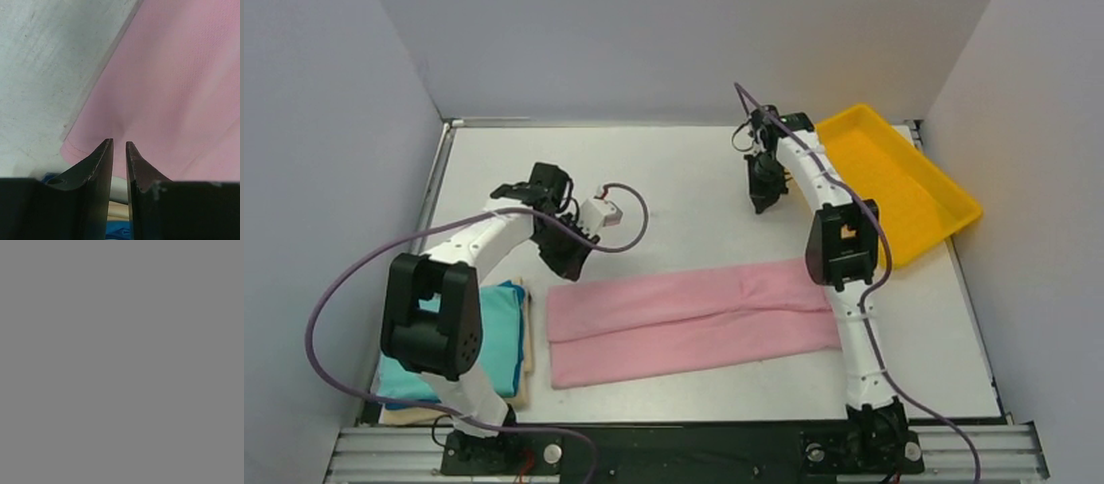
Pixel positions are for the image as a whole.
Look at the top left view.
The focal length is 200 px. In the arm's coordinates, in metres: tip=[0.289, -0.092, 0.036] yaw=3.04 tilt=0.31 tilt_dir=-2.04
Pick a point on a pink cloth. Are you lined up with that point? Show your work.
Pink cloth: at (191, 90)
Going straight down, the gripper lands at: (117, 126)
Offset right in the picture ≈ 0.061 m
Offset up in the picture ≈ 0.031 m
Picture right, in the arm's axes = (cos(yaw), sin(yaw)) = (cos(3.04), sin(3.04)) = (-0.995, 0.101)
Picture up, in the arm's axes = (-sin(yaw), cos(yaw)) = (-0.101, -0.995)
Move = offset right × picture right + offset up × picture up = 0.061 × (-0.995, 0.101) + 0.031 × (-0.101, -0.995) = (-0.064, -0.025) m
Goal = tip + move = (0.289, -0.092) + (-0.064, -0.025) = (0.225, -0.117) m
Distance to move = √((-0.064)² + (-0.025)²) = 0.069 m
Lined up (within 0.02 m)? 0.069 ≥ 0.02, so no
